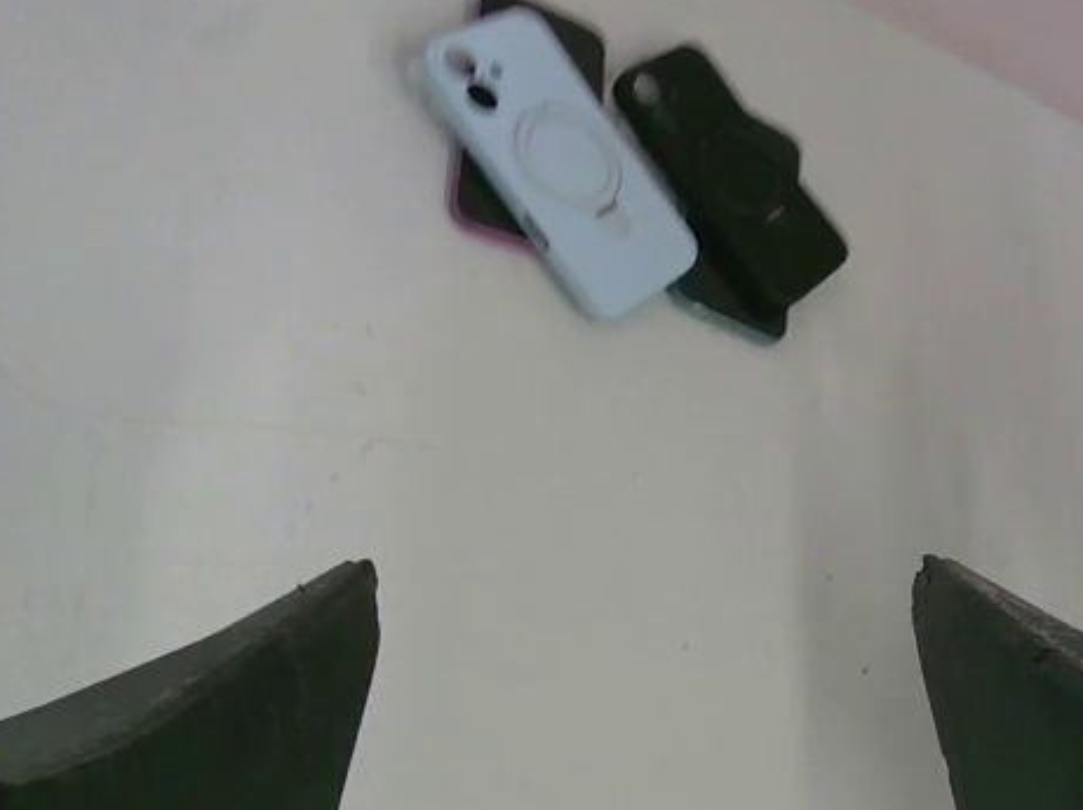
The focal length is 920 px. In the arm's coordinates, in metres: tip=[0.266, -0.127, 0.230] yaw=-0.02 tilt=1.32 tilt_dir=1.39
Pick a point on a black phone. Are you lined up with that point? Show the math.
Black phone: at (703, 289)
Going straight down, the gripper lands at: (330, 722)
Gap right in the image ≈ 0.157 m
Gap up in the image ≈ 0.222 m
Image right, in the arm's axes = (cos(yaw), sin(yaw)) = (cos(-0.02), sin(-0.02)) = (1.000, -0.020)
Image up, in the arm's axes = (-sin(yaw), cos(yaw)) = (0.020, 1.000)
Move = gap right * image right + gap up * image up = 0.157 * (1.000, -0.020) + 0.222 * (0.020, 1.000) = (0.161, 0.219) m
Target = tip + move = (0.266, -0.127) + (0.161, 0.219) = (0.427, 0.092) m
Length of the move = sqrt(0.161^2 + 0.219^2) = 0.272 m
Lined up (within 0.02 m)? 0.272 >= 0.02, so no
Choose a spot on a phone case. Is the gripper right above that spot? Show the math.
Phone case: at (759, 226)
Going straight down, the gripper lands at: (330, 722)
Gap right in the image ≈ 0.185 m
Gap up in the image ≈ 0.263 m
Image right, in the arm's axes = (cos(yaw), sin(yaw)) = (cos(-0.02), sin(-0.02)) = (1.000, -0.020)
Image up, in the arm's axes = (-sin(yaw), cos(yaw)) = (0.020, 1.000)
Move = gap right * image right + gap up * image up = 0.185 * (1.000, -0.020) + 0.263 * (0.020, 1.000) = (0.190, 0.259) m
Target = tip + move = (0.266, -0.127) + (0.190, 0.259) = (0.456, 0.132) m
Length of the move = sqrt(0.190^2 + 0.259^2) = 0.321 m
Lined up (within 0.02 m)? 0.321 >= 0.02, so no
